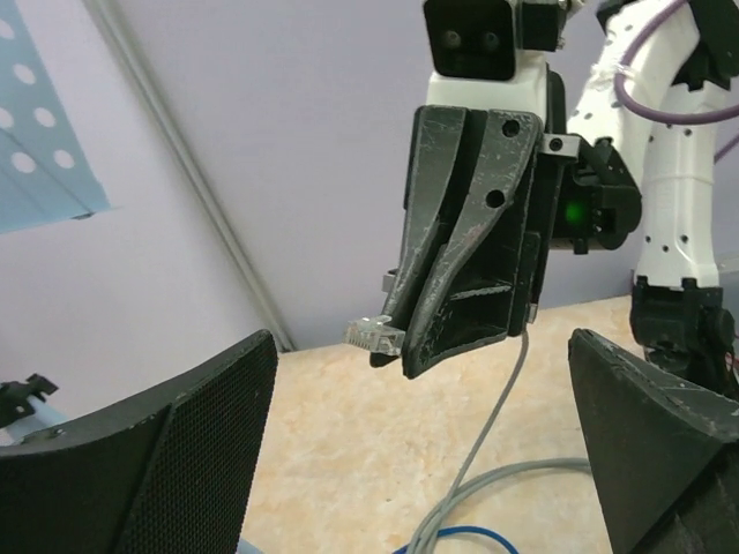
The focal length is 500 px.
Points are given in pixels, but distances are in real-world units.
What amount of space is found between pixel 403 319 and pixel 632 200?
224mm

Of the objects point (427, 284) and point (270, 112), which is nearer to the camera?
point (427, 284)

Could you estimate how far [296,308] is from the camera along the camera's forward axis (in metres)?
1.090

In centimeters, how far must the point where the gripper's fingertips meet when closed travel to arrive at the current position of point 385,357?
2.6

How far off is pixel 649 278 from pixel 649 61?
0.207 m

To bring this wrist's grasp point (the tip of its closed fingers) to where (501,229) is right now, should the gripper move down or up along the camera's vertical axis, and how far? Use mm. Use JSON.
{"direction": "up", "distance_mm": 40}

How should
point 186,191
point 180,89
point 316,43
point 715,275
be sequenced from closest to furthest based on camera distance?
point 715,275, point 316,43, point 180,89, point 186,191

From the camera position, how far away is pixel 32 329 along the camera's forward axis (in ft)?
2.360

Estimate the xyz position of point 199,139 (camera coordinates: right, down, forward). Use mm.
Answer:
(-317, -260, 977)

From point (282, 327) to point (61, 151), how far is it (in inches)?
25.27

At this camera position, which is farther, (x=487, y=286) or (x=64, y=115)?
(x=64, y=115)

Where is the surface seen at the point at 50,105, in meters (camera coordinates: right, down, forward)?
(-0.324, -0.175, 0.543)

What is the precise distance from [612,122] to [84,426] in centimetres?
37.8

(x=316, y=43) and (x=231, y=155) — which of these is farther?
(x=231, y=155)

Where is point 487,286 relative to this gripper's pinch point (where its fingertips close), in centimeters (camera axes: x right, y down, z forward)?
(3.4, -1.5, 6.1)

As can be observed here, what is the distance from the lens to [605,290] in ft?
2.717

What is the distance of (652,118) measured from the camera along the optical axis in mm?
368

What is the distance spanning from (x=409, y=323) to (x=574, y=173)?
0.657 feet

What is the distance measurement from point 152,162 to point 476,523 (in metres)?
0.816

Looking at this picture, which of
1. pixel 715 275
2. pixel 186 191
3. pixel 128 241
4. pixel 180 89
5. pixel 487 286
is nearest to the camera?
pixel 487 286

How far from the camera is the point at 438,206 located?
7.99 inches

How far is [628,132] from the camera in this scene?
0.354m

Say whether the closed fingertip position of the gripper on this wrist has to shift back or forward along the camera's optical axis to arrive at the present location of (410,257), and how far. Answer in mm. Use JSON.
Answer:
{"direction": "forward", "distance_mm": 42}

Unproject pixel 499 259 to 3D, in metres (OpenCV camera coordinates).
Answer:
(0.057, -0.008, 0.215)

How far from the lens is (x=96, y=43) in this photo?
2.969 ft

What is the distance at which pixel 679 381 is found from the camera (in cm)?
9.6

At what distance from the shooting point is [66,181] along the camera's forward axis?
53.9 cm
